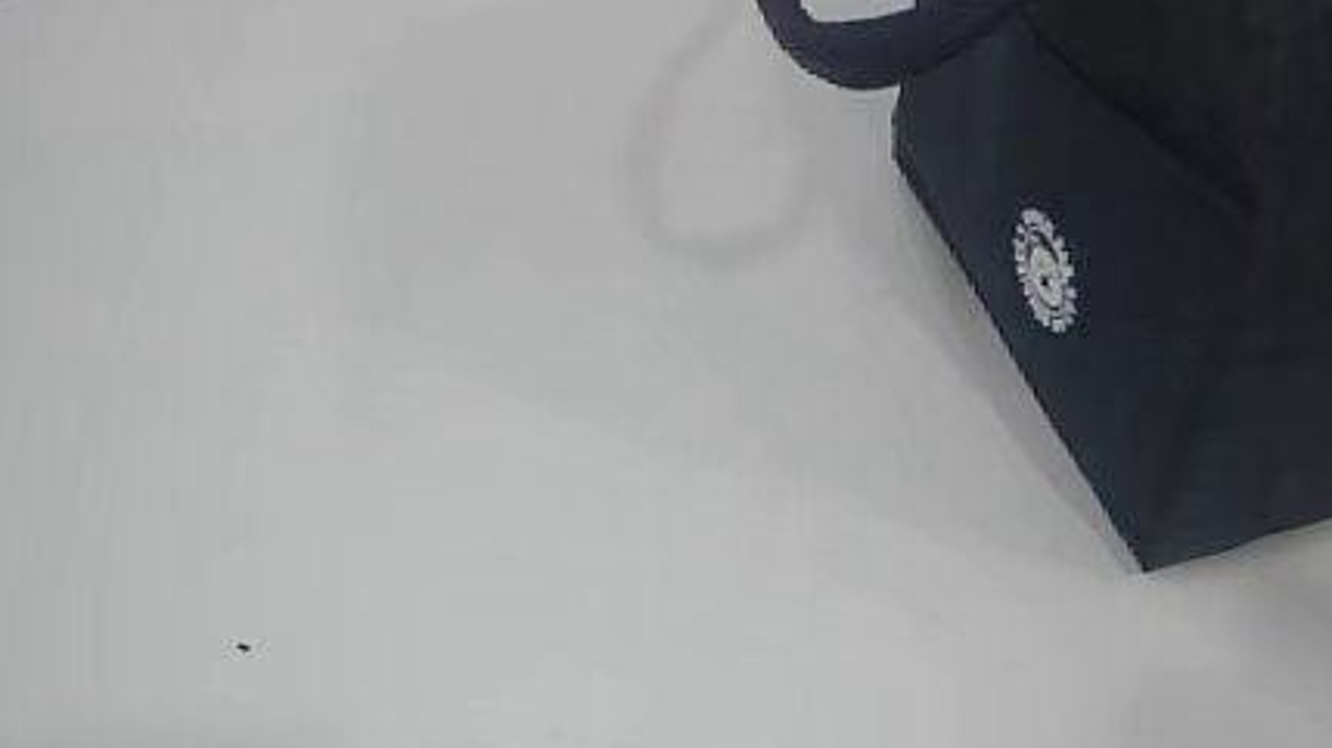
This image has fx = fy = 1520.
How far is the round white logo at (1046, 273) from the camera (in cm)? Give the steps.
True size: about 3.5 cm
Edge pixels: (1033, 208), (1058, 332)
Apparent size = sqrt((1058 - 1033)^2 + (332 - 208)^2) = 126 px
Depth = focal length * true size / apparent size = 1520 * 3.5 / 126 = 42.2 cm
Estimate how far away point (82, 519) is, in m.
0.468
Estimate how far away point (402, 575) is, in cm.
45.0
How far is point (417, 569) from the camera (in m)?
0.451
